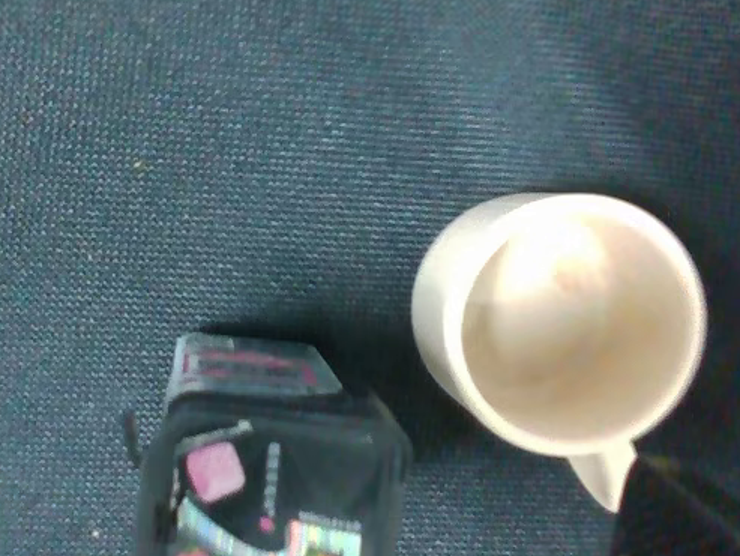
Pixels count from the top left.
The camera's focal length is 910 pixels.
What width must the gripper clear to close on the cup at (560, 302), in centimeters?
6.2 cm
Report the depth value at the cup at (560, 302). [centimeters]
22.5 cm
